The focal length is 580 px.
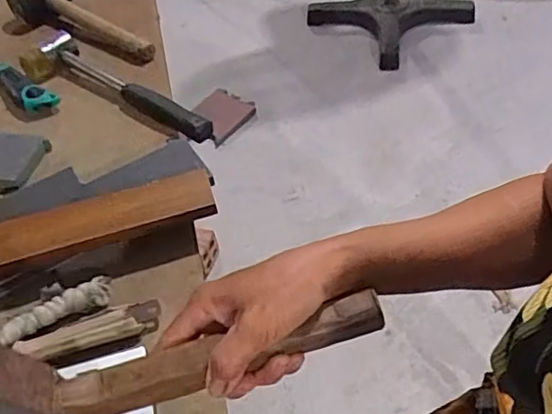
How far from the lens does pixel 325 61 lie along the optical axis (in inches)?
62.39

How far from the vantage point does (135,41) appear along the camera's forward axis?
2.585ft

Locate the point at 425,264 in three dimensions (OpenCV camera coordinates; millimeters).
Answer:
(104, 40, 398)

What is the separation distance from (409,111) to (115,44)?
2.805 feet

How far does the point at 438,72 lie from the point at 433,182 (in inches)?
14.86

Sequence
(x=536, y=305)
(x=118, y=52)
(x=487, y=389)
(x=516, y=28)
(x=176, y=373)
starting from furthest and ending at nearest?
1. (x=516, y=28)
2. (x=118, y=52)
3. (x=487, y=389)
4. (x=176, y=373)
5. (x=536, y=305)

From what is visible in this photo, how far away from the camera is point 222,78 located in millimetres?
1597

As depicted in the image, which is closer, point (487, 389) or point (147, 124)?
point (487, 389)

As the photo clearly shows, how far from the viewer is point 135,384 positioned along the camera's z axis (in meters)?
0.362

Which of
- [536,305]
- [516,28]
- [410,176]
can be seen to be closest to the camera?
[536,305]

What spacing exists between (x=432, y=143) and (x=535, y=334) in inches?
44.35

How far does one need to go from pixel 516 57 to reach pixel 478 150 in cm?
34.5

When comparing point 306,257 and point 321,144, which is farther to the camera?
point 321,144

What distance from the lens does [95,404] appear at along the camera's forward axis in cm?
35.8

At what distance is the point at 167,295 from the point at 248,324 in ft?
0.709

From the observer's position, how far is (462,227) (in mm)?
404

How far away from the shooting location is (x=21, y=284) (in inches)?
22.31

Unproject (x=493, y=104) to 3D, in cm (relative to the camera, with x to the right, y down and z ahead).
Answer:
(53.2, -25.0, 140.0)

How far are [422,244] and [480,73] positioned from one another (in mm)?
1233

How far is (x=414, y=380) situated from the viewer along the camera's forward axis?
40.84 inches

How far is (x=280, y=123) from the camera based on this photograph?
57.98 inches

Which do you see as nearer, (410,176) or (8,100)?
(8,100)

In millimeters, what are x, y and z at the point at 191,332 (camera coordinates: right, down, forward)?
(-56, 83, 386)
